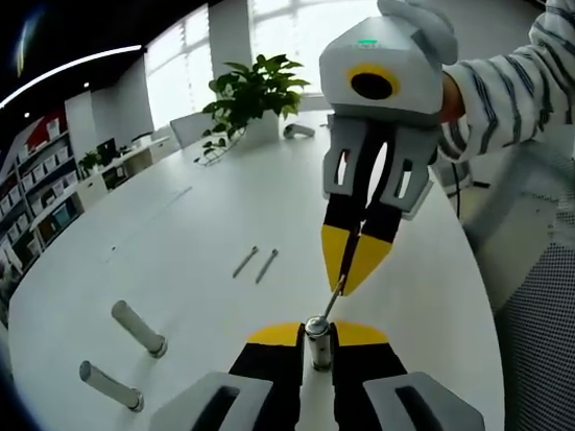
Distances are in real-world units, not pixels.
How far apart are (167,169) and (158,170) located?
0.233ft

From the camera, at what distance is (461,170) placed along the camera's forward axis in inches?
38.16

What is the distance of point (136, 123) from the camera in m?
3.595

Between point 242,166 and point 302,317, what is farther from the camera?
point 242,166

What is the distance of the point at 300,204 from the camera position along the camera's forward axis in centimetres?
36.2

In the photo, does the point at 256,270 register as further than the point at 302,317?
Yes

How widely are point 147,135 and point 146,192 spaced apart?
3.398m

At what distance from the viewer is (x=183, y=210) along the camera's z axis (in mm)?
420

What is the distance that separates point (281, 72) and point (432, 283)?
84.5cm

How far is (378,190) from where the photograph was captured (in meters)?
0.137

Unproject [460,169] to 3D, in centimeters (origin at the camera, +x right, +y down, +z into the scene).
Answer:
(98.8, -28.5, 96.8)

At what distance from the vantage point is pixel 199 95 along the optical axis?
9.151 feet

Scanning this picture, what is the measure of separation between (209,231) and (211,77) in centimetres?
314.1

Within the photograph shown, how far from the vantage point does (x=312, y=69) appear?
203.9 centimetres

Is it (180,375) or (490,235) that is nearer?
(180,375)

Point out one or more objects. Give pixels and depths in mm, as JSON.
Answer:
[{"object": "upright metal pin", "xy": [319, 345], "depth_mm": 113}]

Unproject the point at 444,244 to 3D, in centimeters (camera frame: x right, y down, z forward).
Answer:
(19.4, 3.5, 22.4)

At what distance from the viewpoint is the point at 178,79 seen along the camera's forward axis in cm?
276.2
